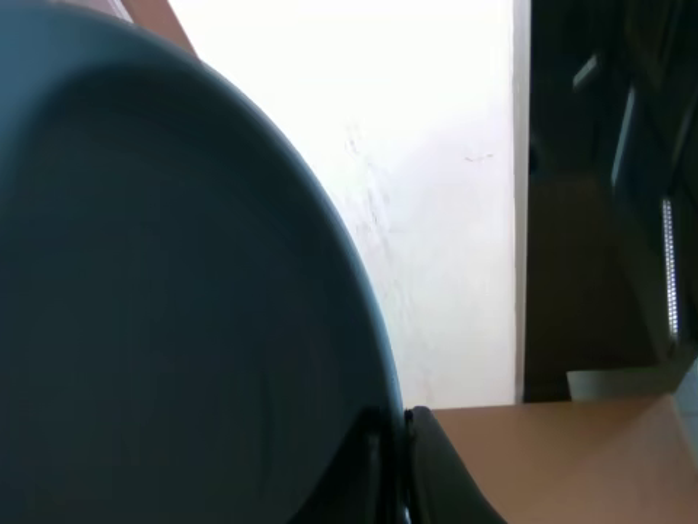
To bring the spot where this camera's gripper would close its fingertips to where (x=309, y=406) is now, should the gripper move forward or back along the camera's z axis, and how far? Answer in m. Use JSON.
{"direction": "forward", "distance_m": 0.047}

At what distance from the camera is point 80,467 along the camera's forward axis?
166mm

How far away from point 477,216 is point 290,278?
628 millimetres

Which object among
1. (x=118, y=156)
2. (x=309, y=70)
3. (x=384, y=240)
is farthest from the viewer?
(x=384, y=240)

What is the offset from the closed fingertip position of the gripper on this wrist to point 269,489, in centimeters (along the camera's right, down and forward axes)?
(-3.3, 3.7, 5.5)

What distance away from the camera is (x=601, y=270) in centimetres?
86.3

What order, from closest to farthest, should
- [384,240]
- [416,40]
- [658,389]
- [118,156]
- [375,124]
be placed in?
[118,156]
[416,40]
[375,124]
[384,240]
[658,389]

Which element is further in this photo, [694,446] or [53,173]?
[694,446]

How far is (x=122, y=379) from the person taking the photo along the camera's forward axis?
0.527 feet

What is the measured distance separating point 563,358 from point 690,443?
387mm

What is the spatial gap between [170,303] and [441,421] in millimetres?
1286

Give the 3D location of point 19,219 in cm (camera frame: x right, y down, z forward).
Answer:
(-10.3, -1.4, 15.9)

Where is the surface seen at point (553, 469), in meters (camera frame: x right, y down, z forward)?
(0.520, 0.528, 1.150)

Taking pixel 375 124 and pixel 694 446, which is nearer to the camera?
pixel 375 124

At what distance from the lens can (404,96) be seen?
570 mm

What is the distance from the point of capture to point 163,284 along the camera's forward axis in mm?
154

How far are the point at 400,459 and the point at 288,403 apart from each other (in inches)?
2.85

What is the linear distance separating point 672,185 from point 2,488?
2.783 ft

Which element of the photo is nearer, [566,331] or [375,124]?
[375,124]

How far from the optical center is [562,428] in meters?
1.208

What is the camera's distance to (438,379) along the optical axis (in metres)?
1.183

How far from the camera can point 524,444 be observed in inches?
47.64

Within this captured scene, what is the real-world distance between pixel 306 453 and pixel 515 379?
3.761ft

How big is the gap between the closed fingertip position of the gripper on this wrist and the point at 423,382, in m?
1.155

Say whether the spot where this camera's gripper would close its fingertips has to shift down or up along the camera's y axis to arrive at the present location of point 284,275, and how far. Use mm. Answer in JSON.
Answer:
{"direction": "up", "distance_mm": 30}

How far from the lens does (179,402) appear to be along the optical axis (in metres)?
0.157

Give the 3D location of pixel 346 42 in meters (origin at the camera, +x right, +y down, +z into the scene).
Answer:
(-0.001, -0.242, 0.524)
